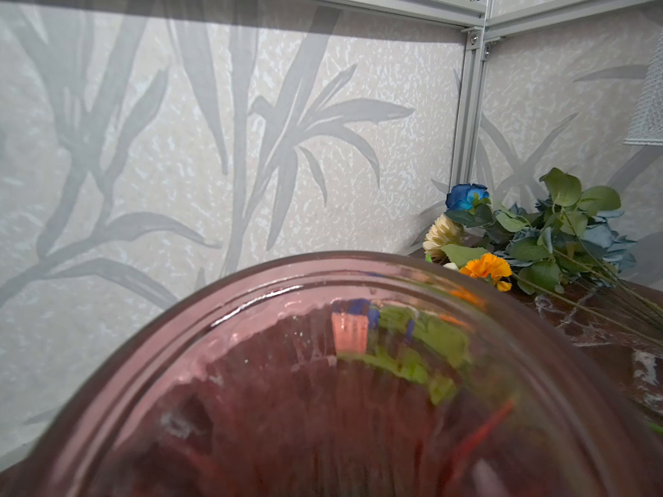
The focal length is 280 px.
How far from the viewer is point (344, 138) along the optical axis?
1.448 ft

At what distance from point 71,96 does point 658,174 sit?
74.6cm

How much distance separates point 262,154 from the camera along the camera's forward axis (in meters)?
0.37

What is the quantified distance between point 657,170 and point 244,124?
60.5 centimetres

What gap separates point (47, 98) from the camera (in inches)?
9.32

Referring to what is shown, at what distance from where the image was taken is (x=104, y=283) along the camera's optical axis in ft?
0.98

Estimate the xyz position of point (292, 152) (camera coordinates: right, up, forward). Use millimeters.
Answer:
(-55, 128, 394)

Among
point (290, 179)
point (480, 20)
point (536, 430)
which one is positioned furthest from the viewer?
point (480, 20)

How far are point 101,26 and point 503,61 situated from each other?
624 mm

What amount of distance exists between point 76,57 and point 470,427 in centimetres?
37.2

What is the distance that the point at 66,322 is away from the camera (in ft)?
0.94

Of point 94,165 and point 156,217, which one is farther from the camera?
point 156,217

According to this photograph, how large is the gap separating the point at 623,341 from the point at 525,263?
0.424 ft

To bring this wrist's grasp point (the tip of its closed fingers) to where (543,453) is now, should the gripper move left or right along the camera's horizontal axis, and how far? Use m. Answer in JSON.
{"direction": "right", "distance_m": 0.059}

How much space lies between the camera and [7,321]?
10.20 inches

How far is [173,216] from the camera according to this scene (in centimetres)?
32.2

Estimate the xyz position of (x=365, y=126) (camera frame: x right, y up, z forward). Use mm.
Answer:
(56, 189, 460)

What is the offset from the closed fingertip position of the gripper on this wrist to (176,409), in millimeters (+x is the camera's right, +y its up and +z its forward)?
(-47, 4, -8)

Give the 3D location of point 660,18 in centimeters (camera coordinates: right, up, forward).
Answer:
(44.9, 29.5, 38.3)

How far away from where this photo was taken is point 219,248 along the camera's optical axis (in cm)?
36.6

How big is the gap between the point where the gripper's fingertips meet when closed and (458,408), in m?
0.04

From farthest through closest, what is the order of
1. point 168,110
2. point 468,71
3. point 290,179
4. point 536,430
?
point 468,71 → point 290,179 → point 168,110 → point 536,430

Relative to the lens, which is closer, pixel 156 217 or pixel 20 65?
pixel 20 65

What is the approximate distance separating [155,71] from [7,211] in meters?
0.18

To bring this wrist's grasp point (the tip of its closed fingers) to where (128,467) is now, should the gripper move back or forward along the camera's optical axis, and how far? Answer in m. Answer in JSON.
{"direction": "back", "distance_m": 0.027}

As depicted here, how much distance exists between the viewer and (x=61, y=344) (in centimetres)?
28.8

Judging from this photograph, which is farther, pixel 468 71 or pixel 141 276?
pixel 468 71
